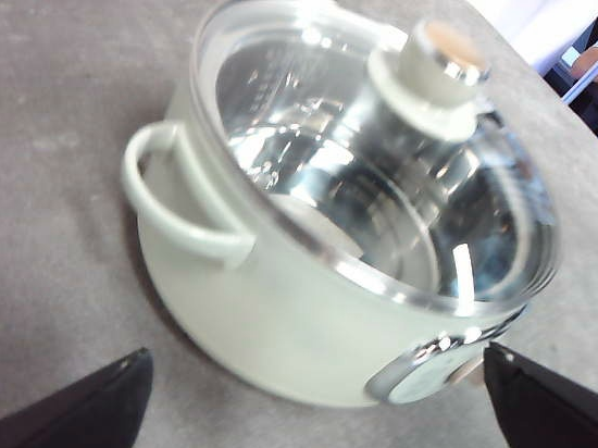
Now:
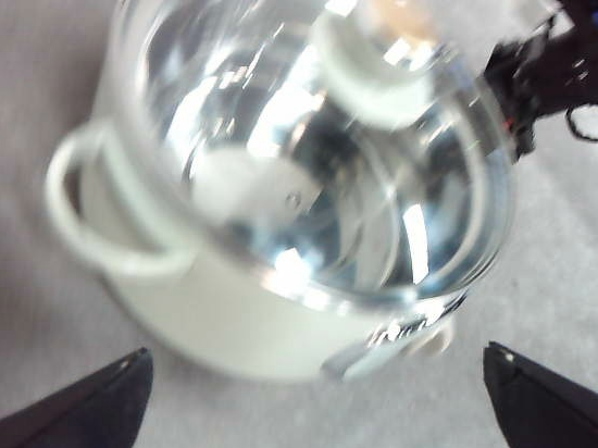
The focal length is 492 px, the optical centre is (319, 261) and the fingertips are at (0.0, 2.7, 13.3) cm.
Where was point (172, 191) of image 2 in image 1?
[241, 172]
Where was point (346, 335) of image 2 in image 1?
[396, 342]
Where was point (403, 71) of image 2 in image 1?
[460, 84]
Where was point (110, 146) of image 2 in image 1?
[183, 137]
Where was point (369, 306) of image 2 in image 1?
[423, 305]
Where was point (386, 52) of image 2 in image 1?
[446, 66]
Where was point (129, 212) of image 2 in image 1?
[196, 195]
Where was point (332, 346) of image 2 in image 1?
[379, 355]
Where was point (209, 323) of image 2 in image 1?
[257, 322]
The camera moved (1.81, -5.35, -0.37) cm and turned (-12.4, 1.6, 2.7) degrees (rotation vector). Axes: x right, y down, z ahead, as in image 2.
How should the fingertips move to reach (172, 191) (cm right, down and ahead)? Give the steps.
Same point in image 1: (241, 172)
Lens distortion: small
Without the rotation = (241, 172) rotated by (12.4, -1.6, -2.7) degrees = (214, 59)
Shift in y = 59 − 191 = -132 px
Pixels from centre = 59 − 261 = -202 px
Depth = (focal length × move down − pixels from centre × move ahead) ÷ shift = (492 × (-5.35) − (-202) × (-0.37)) ÷ (-132) = (-2632.2 − 74.74) ÷ (-132) = -2706.94 ÷ (-132) = 20.5 cm
Right of the camera = (x − centre x) × depth ÷ focal length = (172 − 319) × 20.5 ÷ 492 = -6.1 cm
Down from the camera = (y − centre y) × depth ÷ focal length = (191 − 261) × 20.5 ÷ 492 = -2.9 cm
From the fingertips = (right, down, depth) − fingertips = (-6.1, -2.9, 20.5) − (0.0, 2.7, 13.3) = (-6.1, -5.6, 7.2) cm
Between the fingers? no
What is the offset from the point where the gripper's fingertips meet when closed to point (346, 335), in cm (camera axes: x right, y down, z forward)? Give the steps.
Same point in image 1: (396, 342)
Lens distortion: small
Without the rotation = (396, 342) rotated by (12.4, -1.6, -2.7) degrees = (382, 231)
Shift in y = 231 − 335 = -104 px
Pixels from centre = 231 − 261 = -30 px
Depth = (focal length × move down − pixels from centre × move ahead) ÷ shift = (492 × (-5.35) − (-30) × (-0.37)) ÷ (-104) = (-2632.2 − 11.1) ÷ (-104) = -2643.3 ÷ (-104) = 25.4 cm
Right of the camera = (x − centre x) × depth ÷ focal length = (346 − 319) × 25.4 ÷ 492 = 1.4 cm
Down from the camera = (y − centre y) × depth ÷ focal length = (335 − 261) × 25.4 ÷ 492 = 3.8 cm
From the fingertips = (right, down, depth) − fingertips = (1.4, 3.8, 25.4) − (0.0, 2.7, 13.3) = (1.4, 1.1, 12.1) cm
Between the fingers? no
